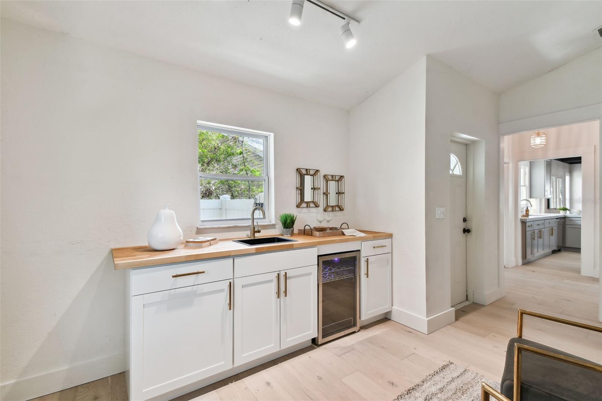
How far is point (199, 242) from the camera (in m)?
2.12
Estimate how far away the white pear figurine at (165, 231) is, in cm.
194.8
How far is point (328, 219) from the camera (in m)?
3.06
